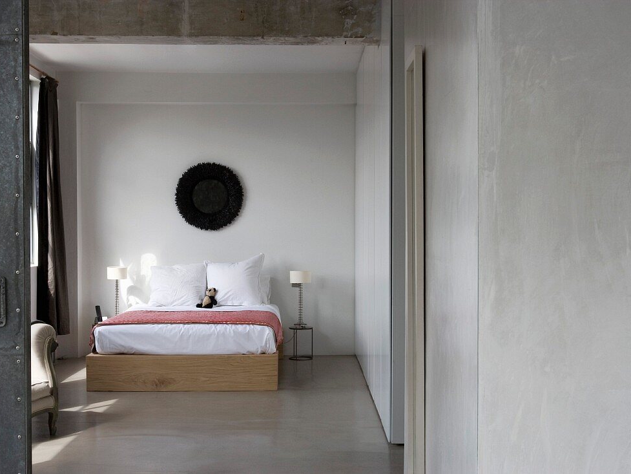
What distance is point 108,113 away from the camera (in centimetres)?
682

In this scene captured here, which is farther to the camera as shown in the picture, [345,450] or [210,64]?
[210,64]

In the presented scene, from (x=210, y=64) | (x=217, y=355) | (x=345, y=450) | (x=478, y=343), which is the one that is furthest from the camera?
(x=210, y=64)

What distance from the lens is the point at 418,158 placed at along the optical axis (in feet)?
8.31

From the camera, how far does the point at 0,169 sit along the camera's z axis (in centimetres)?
239

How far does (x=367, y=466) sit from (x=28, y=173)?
2452 millimetres

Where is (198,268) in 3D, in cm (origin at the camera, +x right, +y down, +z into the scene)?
(-128, 34, 666)

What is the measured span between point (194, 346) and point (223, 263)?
4.82ft

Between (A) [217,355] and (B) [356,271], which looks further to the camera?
(B) [356,271]

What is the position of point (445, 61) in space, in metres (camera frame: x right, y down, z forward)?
(0.44, -0.59, 2.06)

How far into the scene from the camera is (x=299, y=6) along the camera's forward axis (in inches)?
168

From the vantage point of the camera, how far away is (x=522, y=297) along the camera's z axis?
5.54 ft

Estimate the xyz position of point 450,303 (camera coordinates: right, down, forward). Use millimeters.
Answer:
(451, 222, 2040)

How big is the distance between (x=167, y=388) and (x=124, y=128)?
3.08m

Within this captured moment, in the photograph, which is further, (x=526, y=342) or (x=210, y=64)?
(x=210, y=64)

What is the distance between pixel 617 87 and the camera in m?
1.72

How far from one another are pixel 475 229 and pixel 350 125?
537cm

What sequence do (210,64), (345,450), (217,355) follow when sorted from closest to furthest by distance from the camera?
(345,450), (217,355), (210,64)

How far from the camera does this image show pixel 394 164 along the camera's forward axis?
13.2ft

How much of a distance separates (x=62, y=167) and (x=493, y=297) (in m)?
6.01

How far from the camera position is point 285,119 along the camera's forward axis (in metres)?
6.95

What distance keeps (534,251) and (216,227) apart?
18.0ft

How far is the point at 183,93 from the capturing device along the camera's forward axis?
673 centimetres
